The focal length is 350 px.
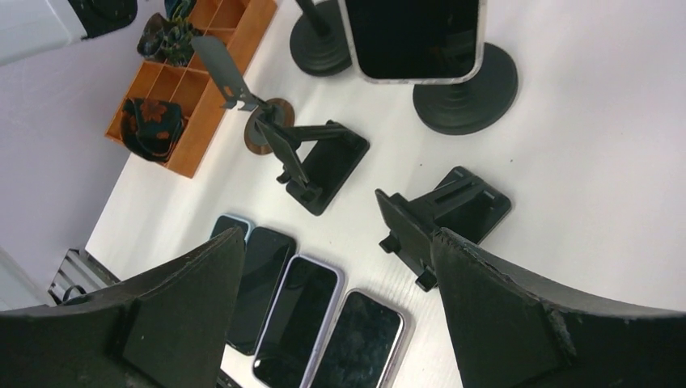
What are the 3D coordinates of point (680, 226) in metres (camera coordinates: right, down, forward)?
(0.262, 0.024, 0.268)

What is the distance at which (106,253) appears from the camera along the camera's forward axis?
2.137 ft

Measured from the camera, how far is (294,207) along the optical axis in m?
0.463

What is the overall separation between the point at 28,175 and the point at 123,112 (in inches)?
10.46

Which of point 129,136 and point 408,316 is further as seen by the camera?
point 129,136

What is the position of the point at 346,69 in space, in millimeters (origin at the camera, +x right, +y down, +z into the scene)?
(8, -177, 493)

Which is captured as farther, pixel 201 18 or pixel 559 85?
pixel 201 18

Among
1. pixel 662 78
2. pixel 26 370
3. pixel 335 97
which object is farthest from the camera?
pixel 335 97

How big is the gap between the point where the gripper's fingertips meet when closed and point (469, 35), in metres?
0.127

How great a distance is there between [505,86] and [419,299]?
235mm

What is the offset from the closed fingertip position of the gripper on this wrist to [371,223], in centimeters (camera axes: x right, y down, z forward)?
(3.6, 1.6, 25.0)

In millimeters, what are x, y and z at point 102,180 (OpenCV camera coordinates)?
(-509, -31, 739)

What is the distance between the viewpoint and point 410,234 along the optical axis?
0.295 metres

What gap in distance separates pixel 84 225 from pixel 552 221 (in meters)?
0.848

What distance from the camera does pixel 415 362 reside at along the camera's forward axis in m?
0.330

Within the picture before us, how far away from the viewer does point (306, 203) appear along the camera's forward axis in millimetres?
444

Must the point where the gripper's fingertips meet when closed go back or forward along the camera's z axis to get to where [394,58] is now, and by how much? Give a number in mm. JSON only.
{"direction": "forward", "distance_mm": 58}

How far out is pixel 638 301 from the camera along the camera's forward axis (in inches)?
10.49

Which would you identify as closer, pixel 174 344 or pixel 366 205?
pixel 174 344

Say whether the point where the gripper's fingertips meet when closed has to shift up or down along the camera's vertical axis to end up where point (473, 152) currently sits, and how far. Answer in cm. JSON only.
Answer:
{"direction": "up", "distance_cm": 6.2}

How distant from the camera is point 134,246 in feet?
2.008

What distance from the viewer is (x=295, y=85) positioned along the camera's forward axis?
534 mm

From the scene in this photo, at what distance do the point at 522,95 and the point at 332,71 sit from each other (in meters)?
0.240

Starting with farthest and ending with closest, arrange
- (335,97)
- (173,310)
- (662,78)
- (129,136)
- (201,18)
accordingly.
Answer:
(201,18)
(129,136)
(335,97)
(662,78)
(173,310)

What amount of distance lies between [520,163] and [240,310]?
0.364 metres

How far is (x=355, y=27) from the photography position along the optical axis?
200mm

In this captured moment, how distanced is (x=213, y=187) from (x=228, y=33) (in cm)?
27.7
